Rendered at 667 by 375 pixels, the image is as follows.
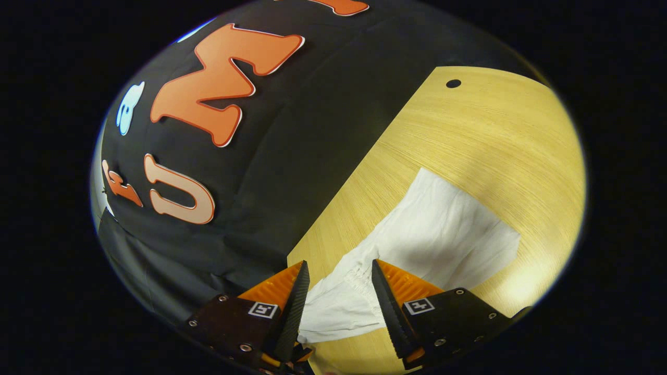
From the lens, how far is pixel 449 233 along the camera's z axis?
0.189 meters

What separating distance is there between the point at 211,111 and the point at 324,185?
0.398 metres

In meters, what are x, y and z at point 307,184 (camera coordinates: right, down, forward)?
(-0.080, -0.025, 0.487)

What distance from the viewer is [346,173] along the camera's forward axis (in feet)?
1.683

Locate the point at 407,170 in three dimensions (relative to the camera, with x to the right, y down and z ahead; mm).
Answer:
(163, -53, 344)

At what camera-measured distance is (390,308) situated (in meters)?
0.072

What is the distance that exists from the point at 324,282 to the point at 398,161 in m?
0.384

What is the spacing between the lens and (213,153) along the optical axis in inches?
13.08

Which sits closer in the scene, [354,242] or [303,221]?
[354,242]

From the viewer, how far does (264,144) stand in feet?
1.209

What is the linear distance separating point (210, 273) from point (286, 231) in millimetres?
508

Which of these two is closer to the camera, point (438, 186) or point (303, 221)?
point (438, 186)

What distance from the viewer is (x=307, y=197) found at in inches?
20.40

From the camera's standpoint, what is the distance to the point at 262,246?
1.944ft

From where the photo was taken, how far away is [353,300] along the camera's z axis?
26.2 cm

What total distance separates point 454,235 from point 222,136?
0.503 m

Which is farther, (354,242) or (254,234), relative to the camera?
(254,234)

